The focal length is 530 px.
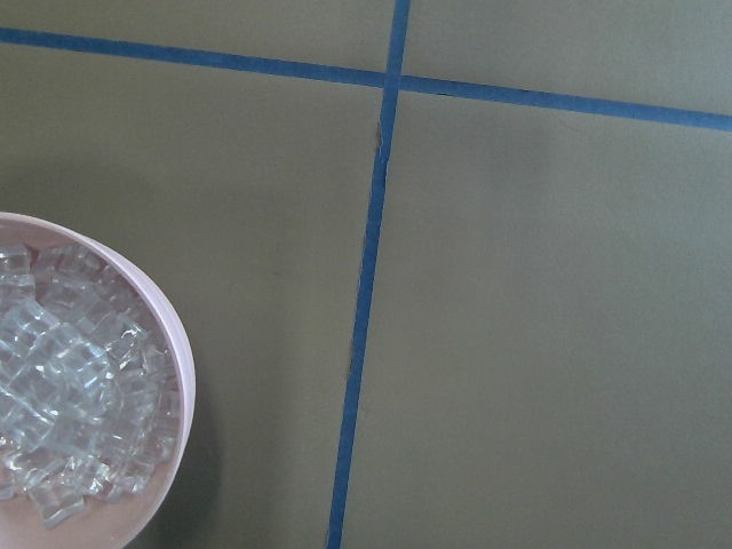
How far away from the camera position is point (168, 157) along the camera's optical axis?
36.2 cm

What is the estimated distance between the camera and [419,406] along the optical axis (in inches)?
14.58

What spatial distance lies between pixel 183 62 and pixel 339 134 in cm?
11.6

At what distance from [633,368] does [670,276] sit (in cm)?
6.9

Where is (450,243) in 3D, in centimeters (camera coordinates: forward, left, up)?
(36.3, -5.7, 2.0)

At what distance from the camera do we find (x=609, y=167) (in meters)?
0.359

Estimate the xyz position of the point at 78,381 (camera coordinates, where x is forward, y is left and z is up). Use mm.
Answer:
(311, 170, -64)

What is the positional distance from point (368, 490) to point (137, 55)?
1.115 feet

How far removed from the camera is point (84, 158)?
36.2cm

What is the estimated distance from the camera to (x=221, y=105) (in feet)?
1.179

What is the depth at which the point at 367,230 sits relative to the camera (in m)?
0.363

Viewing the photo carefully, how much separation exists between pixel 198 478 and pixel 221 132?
0.243 metres

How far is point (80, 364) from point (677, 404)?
392 mm

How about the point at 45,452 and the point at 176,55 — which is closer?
the point at 45,452

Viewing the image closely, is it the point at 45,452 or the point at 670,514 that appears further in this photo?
the point at 670,514

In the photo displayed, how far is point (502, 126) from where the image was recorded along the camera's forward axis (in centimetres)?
35.8

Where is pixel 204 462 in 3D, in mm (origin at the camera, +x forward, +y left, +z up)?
(374, 115, -134)

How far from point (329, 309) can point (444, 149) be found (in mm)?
135

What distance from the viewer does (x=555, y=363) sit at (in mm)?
368

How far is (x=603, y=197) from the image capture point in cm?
36.1
